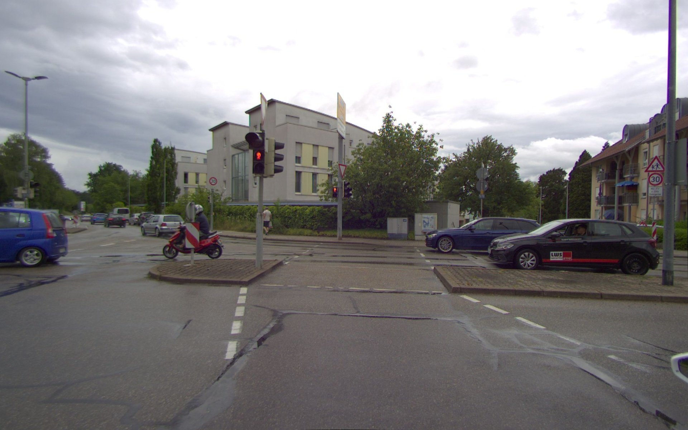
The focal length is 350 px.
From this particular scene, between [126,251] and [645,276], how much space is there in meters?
13.4

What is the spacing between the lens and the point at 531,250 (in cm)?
947

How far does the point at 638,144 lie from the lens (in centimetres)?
3412

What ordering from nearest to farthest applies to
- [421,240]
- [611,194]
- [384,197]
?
[421,240]
[384,197]
[611,194]

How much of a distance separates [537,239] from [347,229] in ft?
40.7

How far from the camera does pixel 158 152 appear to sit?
52.1 meters

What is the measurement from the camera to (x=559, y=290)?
21.4 feet

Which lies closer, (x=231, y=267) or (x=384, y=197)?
(x=231, y=267)

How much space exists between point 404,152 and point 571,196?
72466mm

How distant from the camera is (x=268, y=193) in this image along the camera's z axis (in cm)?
3722

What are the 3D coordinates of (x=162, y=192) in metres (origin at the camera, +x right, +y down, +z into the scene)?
(-25.68, -3.35, 49.28)

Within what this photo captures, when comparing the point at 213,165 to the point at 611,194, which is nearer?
the point at 611,194

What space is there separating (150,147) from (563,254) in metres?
63.4

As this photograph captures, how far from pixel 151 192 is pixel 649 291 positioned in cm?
6414

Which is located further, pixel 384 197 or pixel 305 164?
pixel 305 164

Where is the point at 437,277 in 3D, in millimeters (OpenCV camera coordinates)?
(1901, 1208, 7383)

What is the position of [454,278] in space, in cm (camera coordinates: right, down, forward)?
(211, 114, 687)

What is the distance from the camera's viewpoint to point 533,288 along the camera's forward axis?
21.5ft

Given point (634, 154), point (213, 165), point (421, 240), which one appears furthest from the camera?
point (213, 165)

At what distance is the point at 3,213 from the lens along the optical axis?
28.4 ft

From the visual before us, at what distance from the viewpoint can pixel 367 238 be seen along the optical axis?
17.4 meters

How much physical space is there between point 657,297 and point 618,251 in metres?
3.26

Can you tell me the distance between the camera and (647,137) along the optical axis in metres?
30.2
